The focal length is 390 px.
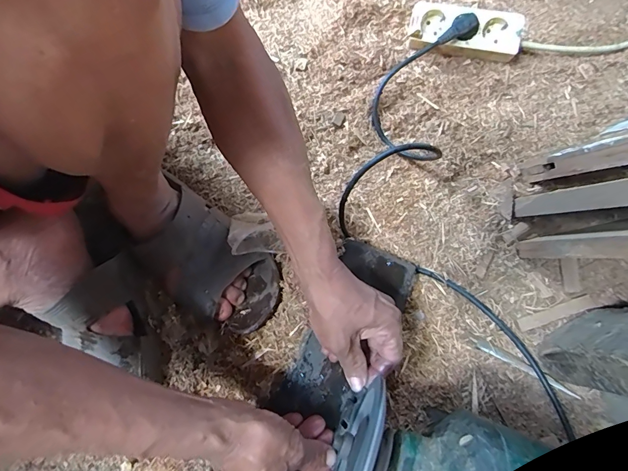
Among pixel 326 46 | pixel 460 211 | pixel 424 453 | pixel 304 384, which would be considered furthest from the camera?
pixel 326 46

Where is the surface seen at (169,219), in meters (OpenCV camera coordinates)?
(-0.171, -0.019, 0.455)

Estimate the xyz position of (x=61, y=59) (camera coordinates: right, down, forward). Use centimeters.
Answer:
(-11.3, -7.9, 17.3)

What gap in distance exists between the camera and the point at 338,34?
60.2 centimetres

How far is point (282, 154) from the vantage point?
353 millimetres

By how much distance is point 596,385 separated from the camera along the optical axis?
403 millimetres

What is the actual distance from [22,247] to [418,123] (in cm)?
51.5

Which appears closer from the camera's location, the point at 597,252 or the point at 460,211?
the point at 597,252

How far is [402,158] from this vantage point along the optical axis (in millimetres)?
559

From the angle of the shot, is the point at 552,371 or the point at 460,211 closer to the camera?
the point at 552,371

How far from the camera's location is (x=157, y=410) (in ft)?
0.97

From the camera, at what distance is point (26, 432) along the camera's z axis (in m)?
0.24

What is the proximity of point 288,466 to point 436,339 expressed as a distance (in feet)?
0.77

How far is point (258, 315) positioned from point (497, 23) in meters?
0.53

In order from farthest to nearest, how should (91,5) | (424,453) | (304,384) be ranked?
(304,384) > (424,453) > (91,5)

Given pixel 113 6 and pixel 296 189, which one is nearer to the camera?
pixel 113 6

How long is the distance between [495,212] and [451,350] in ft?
0.62

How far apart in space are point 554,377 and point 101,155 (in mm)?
523

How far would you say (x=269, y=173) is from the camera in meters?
0.36

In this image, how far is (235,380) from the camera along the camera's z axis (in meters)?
0.44

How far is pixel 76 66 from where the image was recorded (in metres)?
0.18

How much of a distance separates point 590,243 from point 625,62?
0.41m

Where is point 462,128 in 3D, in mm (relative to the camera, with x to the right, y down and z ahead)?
(219, -158, 567)
